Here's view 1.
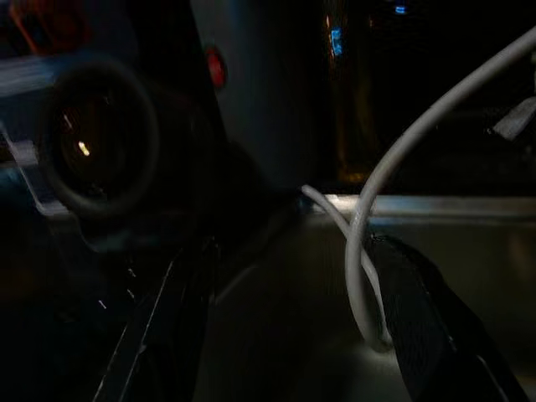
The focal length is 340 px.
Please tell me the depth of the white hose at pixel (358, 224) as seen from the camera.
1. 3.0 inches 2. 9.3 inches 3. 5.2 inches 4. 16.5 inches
2.

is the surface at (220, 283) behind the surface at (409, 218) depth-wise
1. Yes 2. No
2.

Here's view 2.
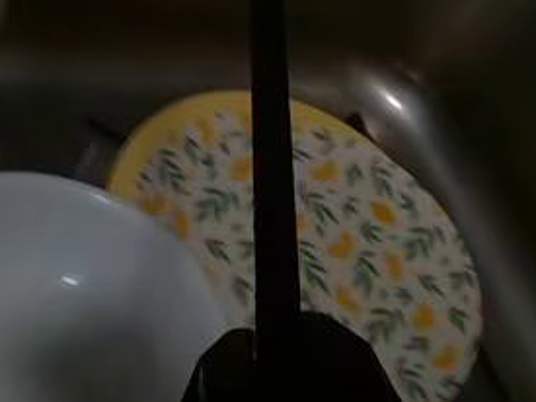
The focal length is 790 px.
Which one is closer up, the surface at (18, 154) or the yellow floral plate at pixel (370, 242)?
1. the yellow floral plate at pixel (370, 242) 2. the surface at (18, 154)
2.

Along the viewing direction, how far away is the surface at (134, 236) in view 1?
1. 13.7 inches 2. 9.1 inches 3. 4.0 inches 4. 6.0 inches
1.

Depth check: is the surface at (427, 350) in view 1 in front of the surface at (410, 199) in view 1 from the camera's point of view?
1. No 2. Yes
2.

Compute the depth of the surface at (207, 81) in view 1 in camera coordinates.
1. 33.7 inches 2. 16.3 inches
2.

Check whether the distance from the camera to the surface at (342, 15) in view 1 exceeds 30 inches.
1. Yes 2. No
2.

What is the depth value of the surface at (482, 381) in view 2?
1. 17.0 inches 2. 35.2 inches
1.

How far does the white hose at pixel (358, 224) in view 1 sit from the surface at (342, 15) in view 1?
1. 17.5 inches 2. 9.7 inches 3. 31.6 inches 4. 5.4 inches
2.

